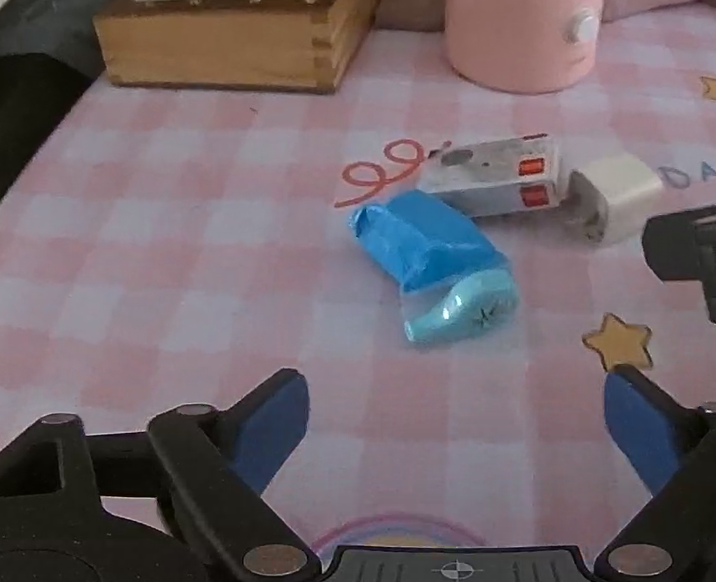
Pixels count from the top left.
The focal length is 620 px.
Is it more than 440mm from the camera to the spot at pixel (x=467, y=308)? no
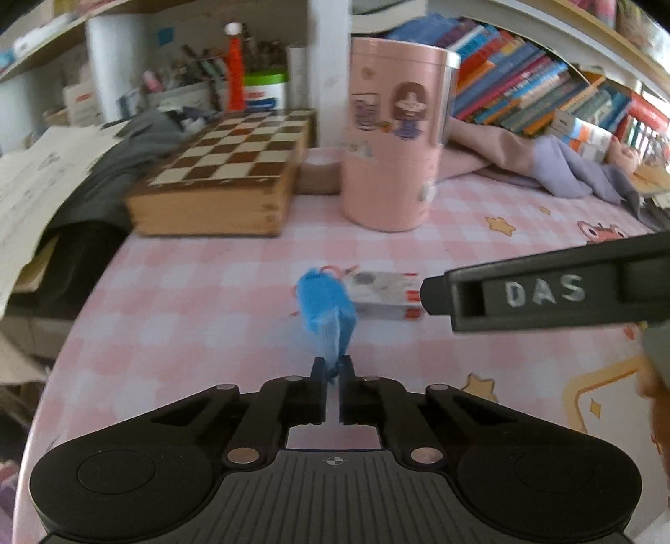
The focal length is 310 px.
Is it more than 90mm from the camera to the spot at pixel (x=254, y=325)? yes
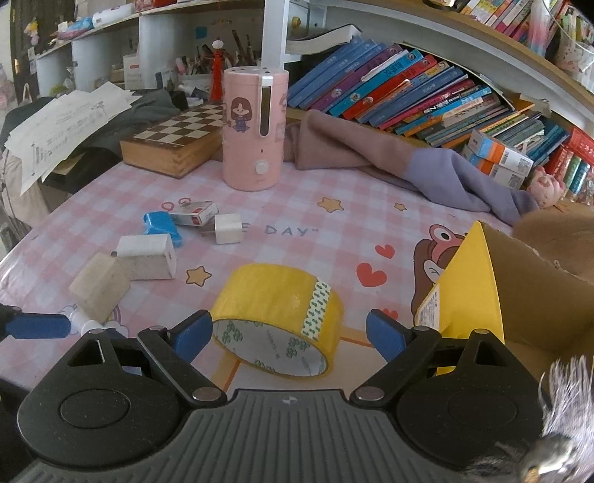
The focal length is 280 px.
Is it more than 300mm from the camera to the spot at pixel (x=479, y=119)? yes
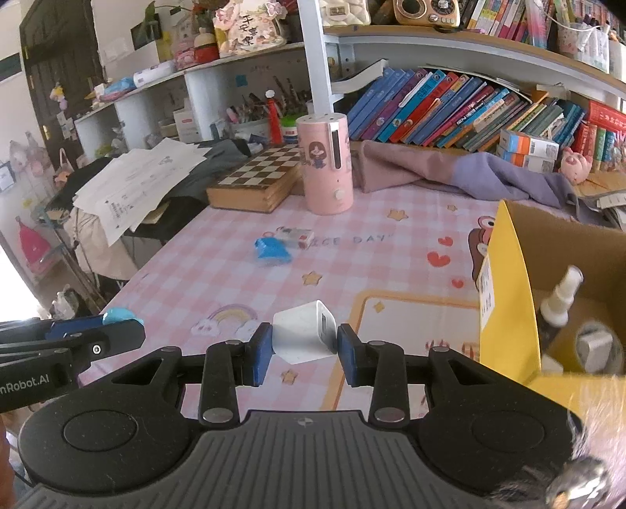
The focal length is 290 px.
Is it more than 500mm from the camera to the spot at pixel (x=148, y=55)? yes
